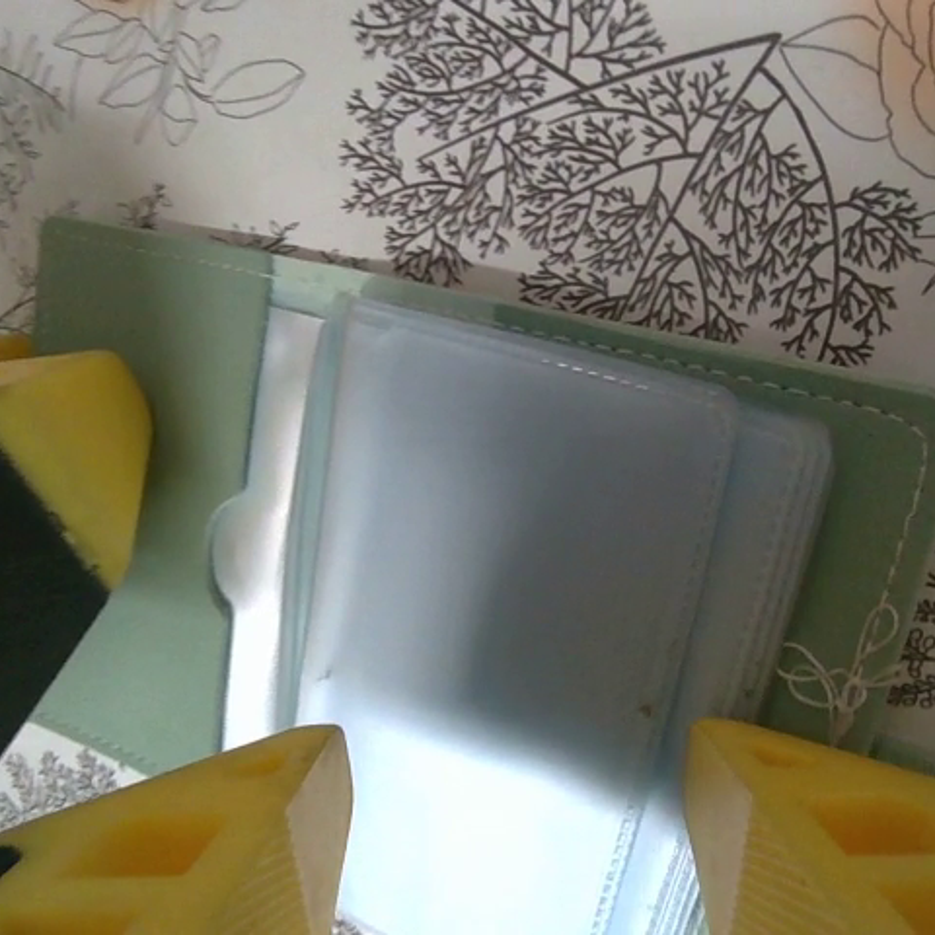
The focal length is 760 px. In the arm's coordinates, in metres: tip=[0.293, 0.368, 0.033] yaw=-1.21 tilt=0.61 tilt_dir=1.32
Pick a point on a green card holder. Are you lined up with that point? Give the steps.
Green card holder: at (883, 468)
Spot straight below the gripper: (565, 714)
Error right in the picture ≈ 0.039 m
Error up in the picture ≈ 0.036 m
Picture right, in the arm's axes = (cos(yaw), sin(yaw)) = (cos(-1.21), sin(-1.21)) = (0.353, -0.936)
Picture up, in the arm's axes = (-sin(yaw), cos(yaw)) = (0.936, 0.353)
Move = error right × picture right + error up × picture up = 0.039 × (0.353, -0.936) + 0.036 × (0.936, 0.353) = (0.047, -0.024) m
New position = tip + move = (0.293, 0.368) + (0.047, -0.024) = (0.340, 0.344) m
Distance to move = √(0.047² + (-0.024)²) = 0.053 m
Lined up (within 0.02 m)? 0.053 ≥ 0.02, so no
